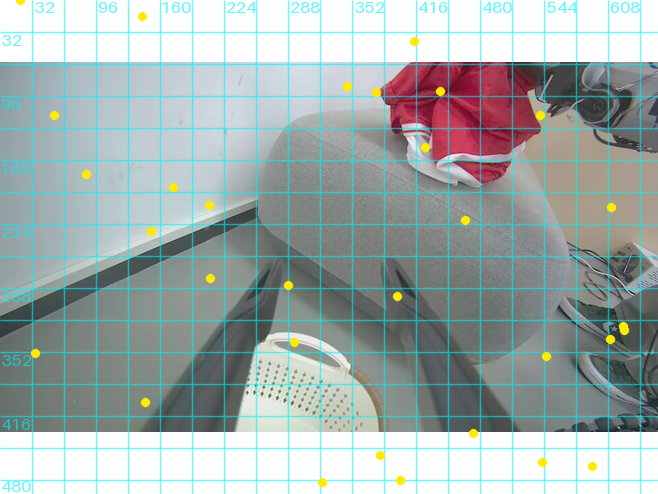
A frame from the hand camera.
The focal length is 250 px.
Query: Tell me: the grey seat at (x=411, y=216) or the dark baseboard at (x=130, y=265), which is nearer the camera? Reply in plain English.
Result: The grey seat, I think.
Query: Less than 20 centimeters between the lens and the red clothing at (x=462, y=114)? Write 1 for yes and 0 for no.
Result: 0
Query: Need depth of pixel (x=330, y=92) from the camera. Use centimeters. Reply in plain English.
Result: Roughly 67.9 centimeters from the viewpoint.
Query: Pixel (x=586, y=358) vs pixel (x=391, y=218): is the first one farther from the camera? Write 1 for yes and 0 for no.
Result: 1
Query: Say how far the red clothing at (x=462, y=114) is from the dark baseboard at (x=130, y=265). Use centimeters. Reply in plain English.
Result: Just about 61.7 centimeters.
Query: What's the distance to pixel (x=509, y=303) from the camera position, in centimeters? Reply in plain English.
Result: Its depth is about 36.0 centimeters.
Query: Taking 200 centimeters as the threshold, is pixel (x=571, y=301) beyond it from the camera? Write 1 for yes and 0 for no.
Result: 0
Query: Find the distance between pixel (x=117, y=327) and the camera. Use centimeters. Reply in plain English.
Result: Depth: 38.9 centimeters.
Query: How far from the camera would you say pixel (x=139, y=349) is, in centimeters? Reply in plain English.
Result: Estimated at 37.9 centimeters.
